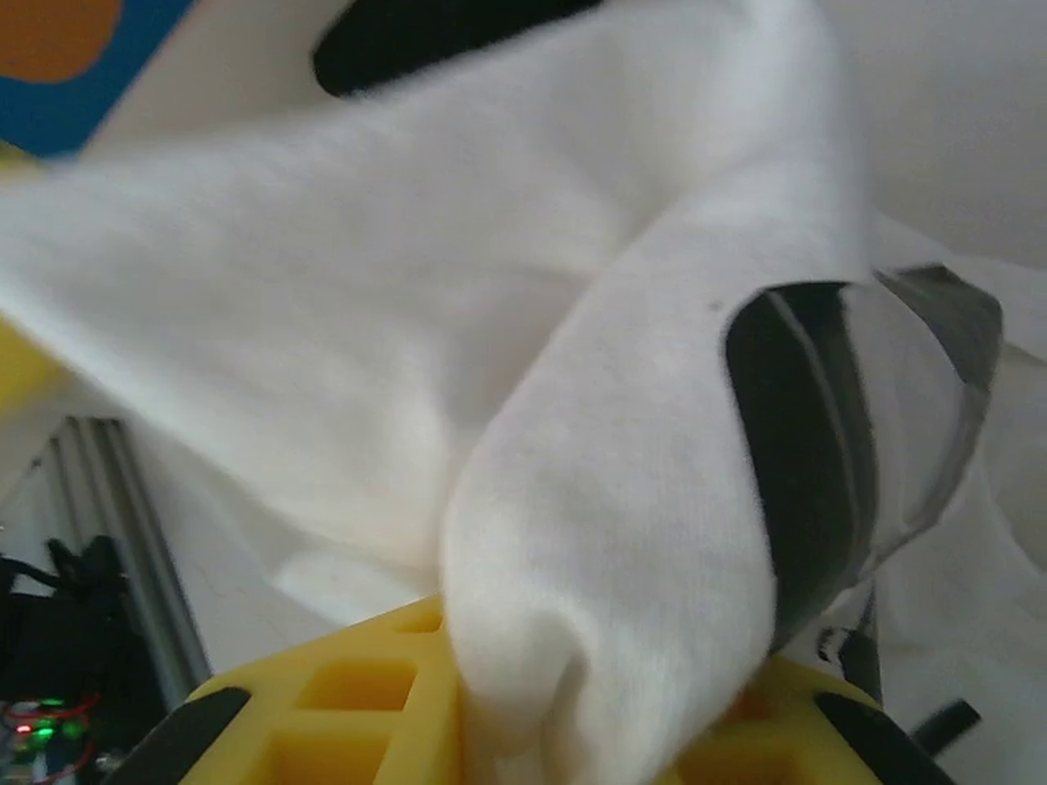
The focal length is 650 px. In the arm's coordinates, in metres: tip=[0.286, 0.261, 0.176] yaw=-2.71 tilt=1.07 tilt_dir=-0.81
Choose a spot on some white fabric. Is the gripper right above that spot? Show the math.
White fabric: pixel (431, 306)
Spot straight below the gripper: (774, 698)
Offset right in the image ~ -0.003 m
Offset up in the image ~ 0.042 m
Image right, in the arm's axes = (cos(yaw), sin(yaw)) = (cos(-2.71), sin(-2.71)) = (-0.908, -0.418)
Image up, in the arm's axes = (-sin(yaw), cos(yaw)) = (0.418, -0.908)
Move = offset right * image right + offset up * image up = -0.003 * (-0.908, -0.418) + 0.042 * (0.418, -0.908) = (0.020, -0.037) m
Goal = tip + move = (0.286, 0.261) + (0.020, -0.037) = (0.306, 0.224) m
Length of the move = sqrt(0.020**2 + (-0.037)**2) = 0.042 m
Lined up (within 0.02 m)? 0.042 >= 0.02, so no
